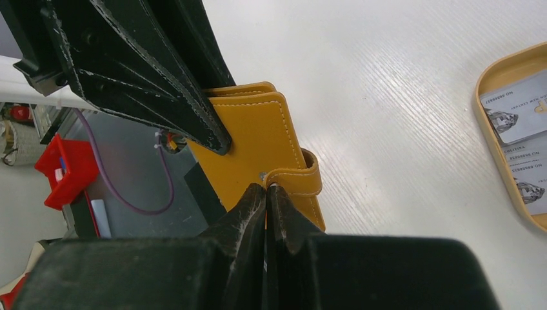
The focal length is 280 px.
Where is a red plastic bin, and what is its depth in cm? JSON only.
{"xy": [71, 150], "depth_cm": 68.1}
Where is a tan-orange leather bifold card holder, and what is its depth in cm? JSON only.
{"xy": [266, 159], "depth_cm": 14.7}
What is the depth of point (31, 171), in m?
2.307
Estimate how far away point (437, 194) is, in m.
0.344
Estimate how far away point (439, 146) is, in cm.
34.6
